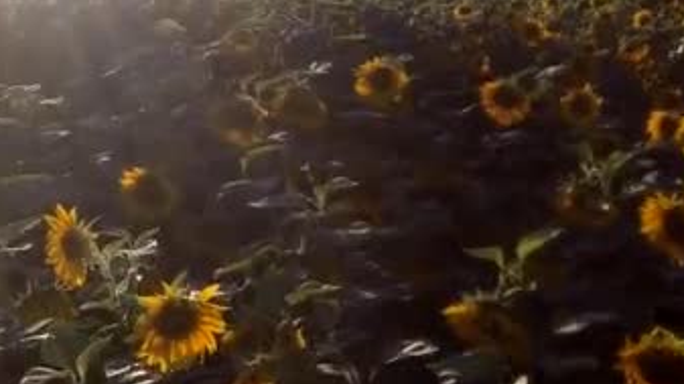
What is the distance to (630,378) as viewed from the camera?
3.05 m

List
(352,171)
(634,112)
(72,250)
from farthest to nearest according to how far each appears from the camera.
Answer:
(634,112)
(352,171)
(72,250)

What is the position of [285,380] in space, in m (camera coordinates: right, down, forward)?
(-0.12, 0.39, 2.91)

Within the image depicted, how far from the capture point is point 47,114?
6027 millimetres

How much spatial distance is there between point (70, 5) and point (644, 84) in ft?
11.7

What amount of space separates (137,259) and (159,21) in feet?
16.7

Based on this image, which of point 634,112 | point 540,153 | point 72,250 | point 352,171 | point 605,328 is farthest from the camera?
point 634,112

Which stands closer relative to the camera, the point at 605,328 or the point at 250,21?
the point at 605,328

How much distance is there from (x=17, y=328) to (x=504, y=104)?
11.0ft

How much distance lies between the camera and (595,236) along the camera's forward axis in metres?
4.88

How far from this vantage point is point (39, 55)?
25.2ft

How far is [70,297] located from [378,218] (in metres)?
1.74

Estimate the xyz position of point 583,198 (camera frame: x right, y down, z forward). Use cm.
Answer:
(83, 2, 484)

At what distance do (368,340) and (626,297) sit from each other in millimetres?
953

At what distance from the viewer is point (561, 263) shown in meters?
4.63

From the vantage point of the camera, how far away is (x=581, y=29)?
367 inches

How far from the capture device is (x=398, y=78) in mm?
6042

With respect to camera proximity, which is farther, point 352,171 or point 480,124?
point 480,124

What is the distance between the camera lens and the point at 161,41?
7869 mm

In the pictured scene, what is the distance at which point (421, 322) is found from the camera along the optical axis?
4.74 metres

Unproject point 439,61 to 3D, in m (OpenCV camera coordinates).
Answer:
(0.57, -0.76, 8.24)

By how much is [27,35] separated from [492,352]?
5340mm

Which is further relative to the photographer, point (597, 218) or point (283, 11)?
point (283, 11)
